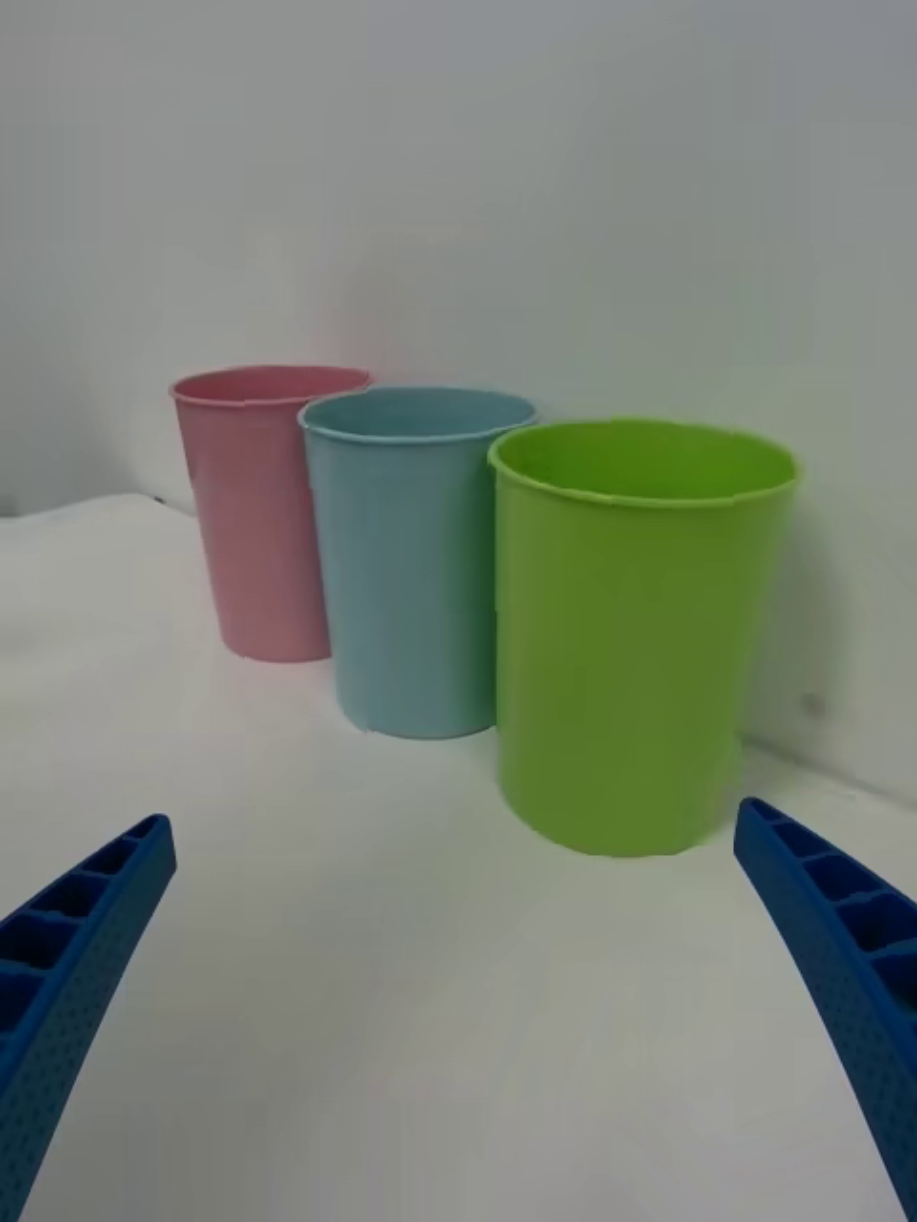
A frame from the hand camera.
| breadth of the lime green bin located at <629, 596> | 140 mm. |
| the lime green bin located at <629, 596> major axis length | 261 mm. |
